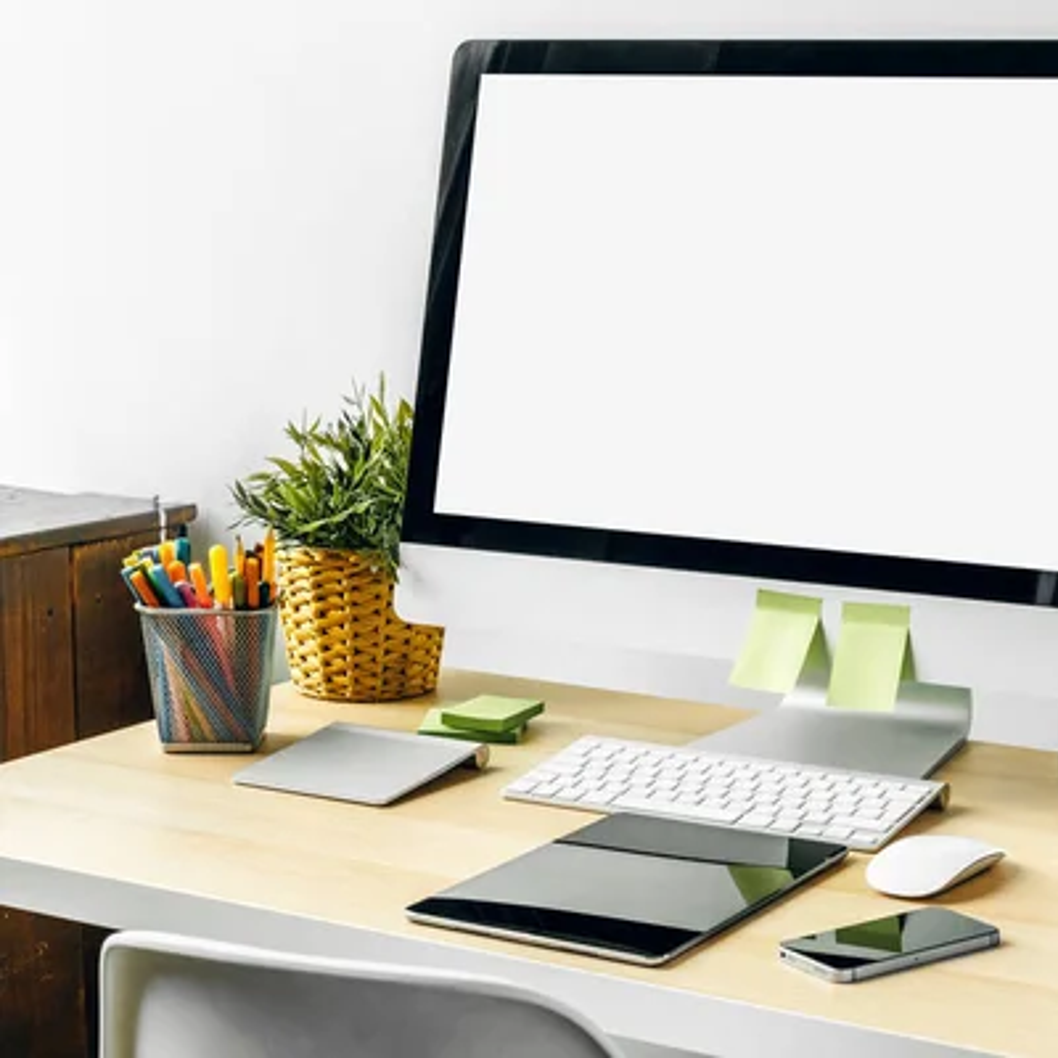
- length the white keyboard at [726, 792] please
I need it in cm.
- Roughly 29.2 centimeters.
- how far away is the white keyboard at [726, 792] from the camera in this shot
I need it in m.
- 2.019 meters.
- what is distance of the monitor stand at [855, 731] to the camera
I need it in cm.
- Around 215.8 centimeters.
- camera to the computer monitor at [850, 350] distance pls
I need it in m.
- 2.085 meters from the camera.
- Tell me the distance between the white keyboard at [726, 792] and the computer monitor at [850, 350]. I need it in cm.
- Close to 31.9 centimeters.
